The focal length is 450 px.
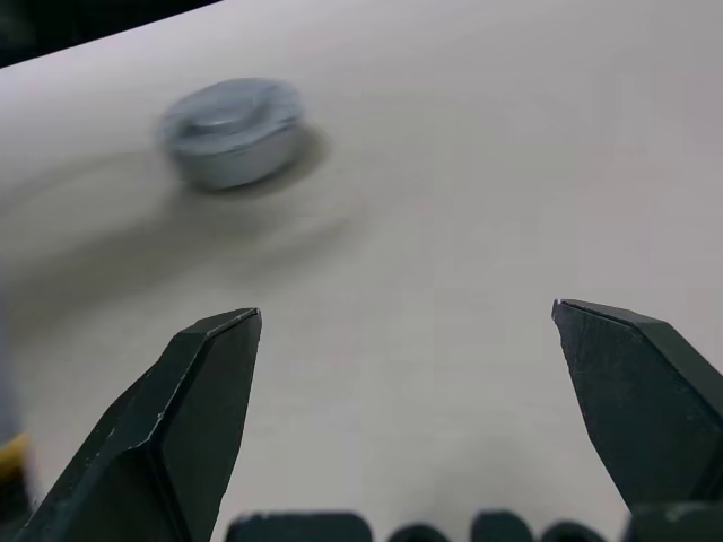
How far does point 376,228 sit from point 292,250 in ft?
0.15

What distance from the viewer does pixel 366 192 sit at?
0.25 m

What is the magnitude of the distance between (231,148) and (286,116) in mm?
40

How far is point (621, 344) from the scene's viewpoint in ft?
0.26

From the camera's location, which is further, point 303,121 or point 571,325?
point 303,121

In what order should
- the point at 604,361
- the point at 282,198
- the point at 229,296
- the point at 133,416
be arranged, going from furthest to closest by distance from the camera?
the point at 282,198, the point at 229,296, the point at 604,361, the point at 133,416

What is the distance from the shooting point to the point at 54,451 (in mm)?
171

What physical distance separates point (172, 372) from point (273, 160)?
21.7 centimetres

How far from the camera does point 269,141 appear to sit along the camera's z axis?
25.9 centimetres

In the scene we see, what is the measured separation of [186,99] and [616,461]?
0.30 meters

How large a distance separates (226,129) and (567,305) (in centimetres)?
22.3

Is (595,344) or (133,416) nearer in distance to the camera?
(133,416)

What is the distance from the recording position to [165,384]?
0.214 ft

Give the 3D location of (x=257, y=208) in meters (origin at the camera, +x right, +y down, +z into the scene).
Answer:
(-0.057, -0.037, 0.256)

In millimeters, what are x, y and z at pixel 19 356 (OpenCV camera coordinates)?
(-155, 38, 203)

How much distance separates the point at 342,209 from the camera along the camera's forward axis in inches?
9.70

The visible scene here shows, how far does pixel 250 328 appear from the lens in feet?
0.31

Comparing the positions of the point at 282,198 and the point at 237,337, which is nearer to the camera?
the point at 237,337

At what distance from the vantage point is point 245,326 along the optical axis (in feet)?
0.30

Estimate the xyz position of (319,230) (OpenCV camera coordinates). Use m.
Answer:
(-0.020, -0.022, 0.237)

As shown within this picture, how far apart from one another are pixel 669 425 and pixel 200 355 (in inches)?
2.86

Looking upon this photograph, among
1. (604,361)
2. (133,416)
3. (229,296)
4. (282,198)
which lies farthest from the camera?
(282,198)

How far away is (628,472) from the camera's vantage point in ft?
0.24
